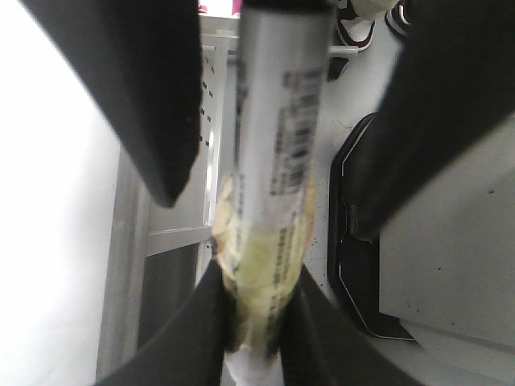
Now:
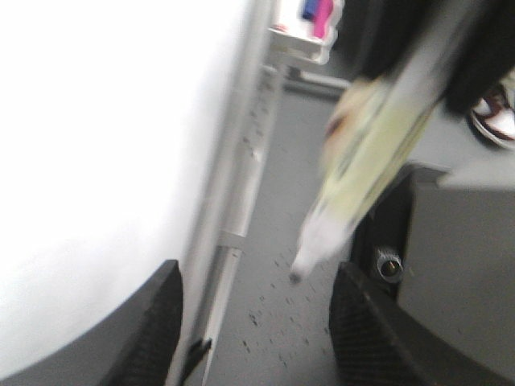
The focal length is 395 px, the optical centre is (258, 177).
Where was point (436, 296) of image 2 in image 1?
[416, 242]
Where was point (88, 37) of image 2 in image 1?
out of view
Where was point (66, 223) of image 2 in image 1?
out of view
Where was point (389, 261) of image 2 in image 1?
hidden
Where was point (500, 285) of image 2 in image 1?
[472, 223]
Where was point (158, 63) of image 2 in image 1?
[9, 91]
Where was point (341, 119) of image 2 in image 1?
moved
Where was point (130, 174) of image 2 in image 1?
[6, 225]
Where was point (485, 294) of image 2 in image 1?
[460, 234]
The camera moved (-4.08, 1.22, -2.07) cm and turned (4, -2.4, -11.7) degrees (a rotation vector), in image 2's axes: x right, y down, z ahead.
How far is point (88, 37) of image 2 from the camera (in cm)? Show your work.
Match in image 1: out of view, so can't triangulate
Depth ≈ 17.5 cm
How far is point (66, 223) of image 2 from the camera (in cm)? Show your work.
Match in image 1: out of view, so can't triangulate
Depth ≈ 17.7 cm
